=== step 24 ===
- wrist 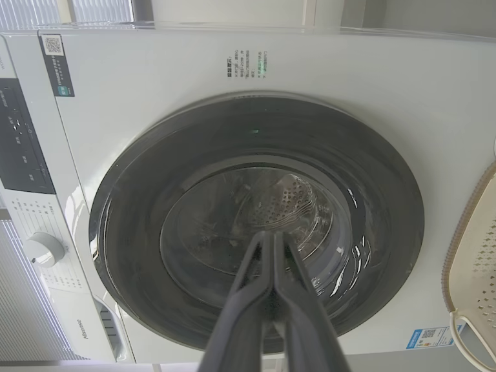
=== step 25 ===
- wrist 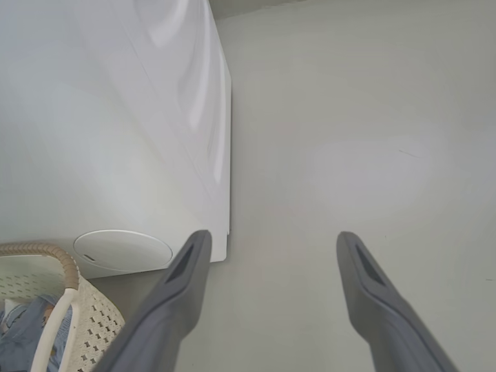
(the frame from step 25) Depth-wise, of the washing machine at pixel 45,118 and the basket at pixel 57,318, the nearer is the washing machine.
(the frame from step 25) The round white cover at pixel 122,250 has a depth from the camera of 35.8cm.
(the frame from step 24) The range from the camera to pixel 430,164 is 42.4cm.
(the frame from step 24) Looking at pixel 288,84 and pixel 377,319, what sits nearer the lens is pixel 288,84.
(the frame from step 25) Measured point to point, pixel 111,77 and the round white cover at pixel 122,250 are 22.3cm apart.
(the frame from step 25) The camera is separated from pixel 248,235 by 43.6cm.
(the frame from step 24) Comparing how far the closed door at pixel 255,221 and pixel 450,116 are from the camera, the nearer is pixel 450,116.
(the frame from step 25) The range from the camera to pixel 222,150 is 45.8cm.
